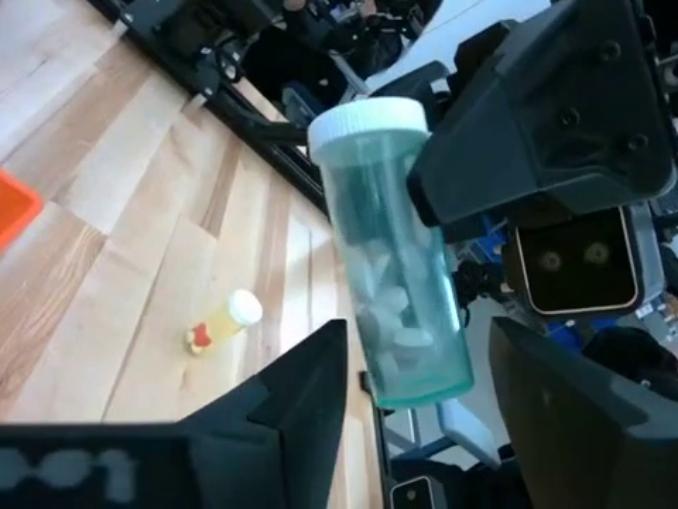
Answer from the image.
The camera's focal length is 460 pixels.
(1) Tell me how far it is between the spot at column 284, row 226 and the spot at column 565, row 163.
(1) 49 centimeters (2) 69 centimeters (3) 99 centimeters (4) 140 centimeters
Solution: 1
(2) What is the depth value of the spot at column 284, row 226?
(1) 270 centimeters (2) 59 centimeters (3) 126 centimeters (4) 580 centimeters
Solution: 2
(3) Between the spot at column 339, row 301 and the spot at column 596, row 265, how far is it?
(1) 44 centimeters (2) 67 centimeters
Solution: 1
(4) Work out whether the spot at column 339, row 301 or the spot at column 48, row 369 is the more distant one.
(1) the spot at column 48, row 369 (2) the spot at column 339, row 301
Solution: 2
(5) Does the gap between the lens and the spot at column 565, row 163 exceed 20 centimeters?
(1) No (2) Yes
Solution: 1
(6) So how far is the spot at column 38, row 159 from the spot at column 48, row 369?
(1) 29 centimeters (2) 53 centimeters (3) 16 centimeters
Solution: 3
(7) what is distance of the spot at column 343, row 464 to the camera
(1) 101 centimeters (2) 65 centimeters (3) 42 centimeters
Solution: 3
